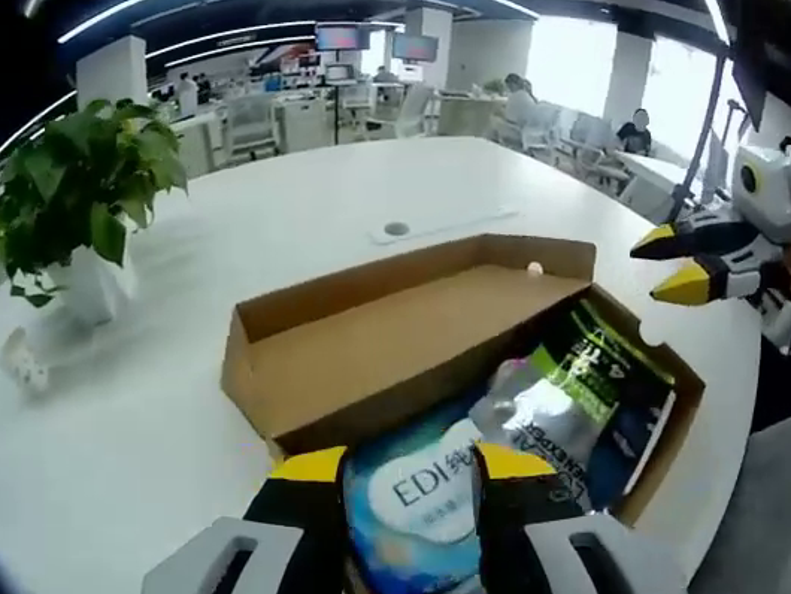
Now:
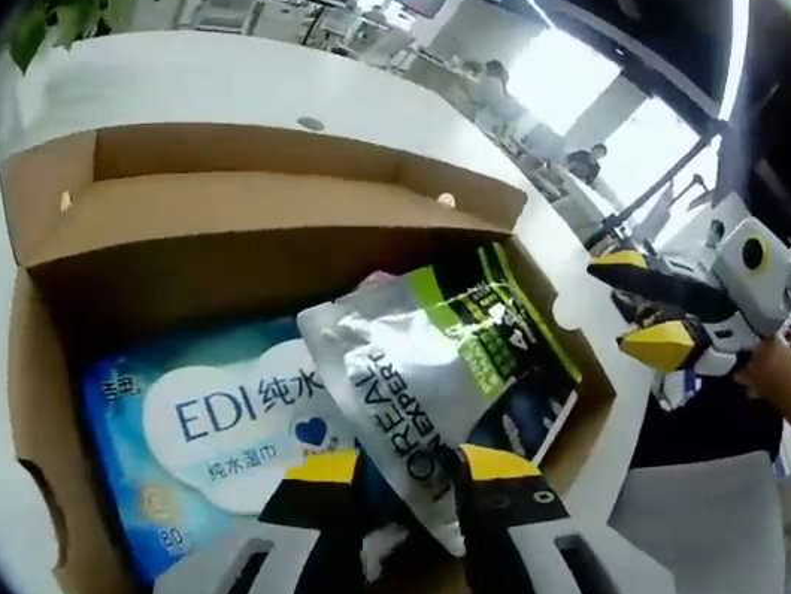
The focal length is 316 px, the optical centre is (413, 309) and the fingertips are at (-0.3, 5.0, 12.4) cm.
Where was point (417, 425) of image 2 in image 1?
[555, 456]
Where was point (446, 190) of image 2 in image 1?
[532, 259]
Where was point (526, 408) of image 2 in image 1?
[631, 421]
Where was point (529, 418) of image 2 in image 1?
[634, 428]
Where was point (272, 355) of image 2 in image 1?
[449, 436]
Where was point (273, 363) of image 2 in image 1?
[451, 441]
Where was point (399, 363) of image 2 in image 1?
[537, 420]
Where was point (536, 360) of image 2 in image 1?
[634, 381]
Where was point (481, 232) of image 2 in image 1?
[569, 297]
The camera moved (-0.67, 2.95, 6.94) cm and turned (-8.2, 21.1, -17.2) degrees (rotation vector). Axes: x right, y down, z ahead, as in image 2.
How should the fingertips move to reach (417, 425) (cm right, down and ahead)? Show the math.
In image 1: (555, 456)
Lens distortion: too large to triangulate
Estimated depth ~ 12.1 cm
Right of the camera ~ 0.1 cm
Down from the camera ~ 4.7 cm
Offset = (right, down, depth) - fingertips = (0.1, 4.7, 12.1) - (-0.3, 5.0, 12.4) = (0.4, -0.3, -0.3) cm
Would the fingertips close on that exact spot? yes
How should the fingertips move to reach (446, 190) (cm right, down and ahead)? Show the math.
In image 1: (532, 259)
Lens distortion: too large to triangulate
Estimated depth ~ 28.0 cm
Right of the camera ~ 3.1 cm
Down from the camera ~ -11.1 cm
Offset = (right, down, depth) - fingertips = (3.1, -11.1, 28.0) - (-0.3, 5.0, 12.4) = (3.4, -16.1, 15.6) cm
Would the fingertips close on that exact spot? no
